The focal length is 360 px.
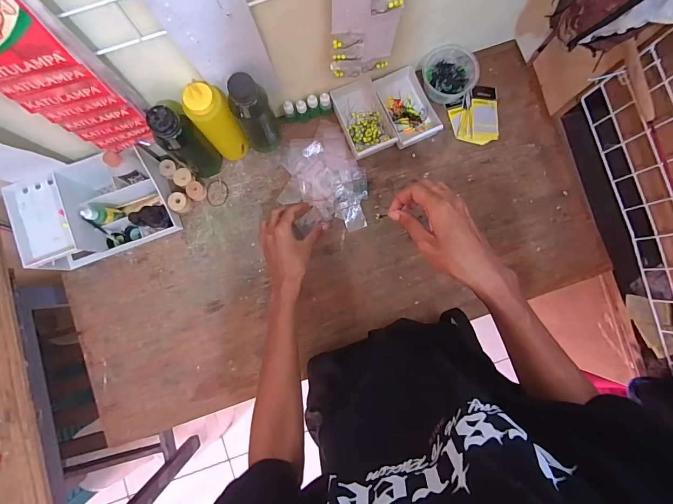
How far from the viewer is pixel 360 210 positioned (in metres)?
0.69

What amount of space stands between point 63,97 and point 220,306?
389mm

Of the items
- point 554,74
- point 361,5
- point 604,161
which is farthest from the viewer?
point 554,74

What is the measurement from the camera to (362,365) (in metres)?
0.48

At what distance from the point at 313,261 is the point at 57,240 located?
439 millimetres

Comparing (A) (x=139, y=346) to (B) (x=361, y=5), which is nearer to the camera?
(B) (x=361, y=5)

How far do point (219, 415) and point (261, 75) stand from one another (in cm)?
104.6

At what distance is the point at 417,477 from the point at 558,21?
2.040ft

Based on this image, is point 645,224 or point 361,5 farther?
point 645,224

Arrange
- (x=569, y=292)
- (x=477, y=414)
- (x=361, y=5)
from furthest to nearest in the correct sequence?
(x=569, y=292), (x=361, y=5), (x=477, y=414)

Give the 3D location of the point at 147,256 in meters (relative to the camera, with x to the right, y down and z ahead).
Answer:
(-0.355, 0.008, 0.671)

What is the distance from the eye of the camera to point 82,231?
603 millimetres

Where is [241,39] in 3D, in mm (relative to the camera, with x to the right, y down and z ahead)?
(-122, -275, 460)

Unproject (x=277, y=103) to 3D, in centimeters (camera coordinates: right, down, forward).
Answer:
(-10.6, -26.5, 63.6)

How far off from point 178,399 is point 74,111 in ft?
1.62

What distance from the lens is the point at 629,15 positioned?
410 mm

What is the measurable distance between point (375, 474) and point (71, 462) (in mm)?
1285

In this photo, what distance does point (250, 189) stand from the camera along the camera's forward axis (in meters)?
0.69

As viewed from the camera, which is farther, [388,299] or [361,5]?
[388,299]

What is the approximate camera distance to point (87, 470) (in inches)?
42.05

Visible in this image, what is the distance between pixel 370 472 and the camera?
0.32 metres

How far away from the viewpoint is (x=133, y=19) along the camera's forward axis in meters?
0.40

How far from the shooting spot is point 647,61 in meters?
0.55
